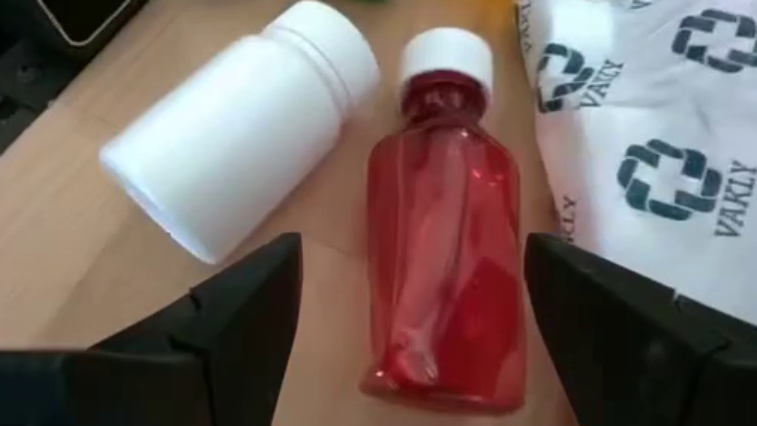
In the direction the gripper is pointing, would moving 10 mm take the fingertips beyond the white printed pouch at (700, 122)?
Nope.

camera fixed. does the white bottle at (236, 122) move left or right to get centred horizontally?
Right.

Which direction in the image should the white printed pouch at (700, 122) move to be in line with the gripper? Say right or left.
Left.

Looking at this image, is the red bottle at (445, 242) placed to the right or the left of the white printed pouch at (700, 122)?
Left.

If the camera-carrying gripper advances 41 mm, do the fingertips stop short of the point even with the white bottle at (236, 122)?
Nope.

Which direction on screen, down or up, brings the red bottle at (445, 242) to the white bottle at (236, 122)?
Up.

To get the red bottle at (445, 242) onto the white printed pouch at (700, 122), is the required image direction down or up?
Up.

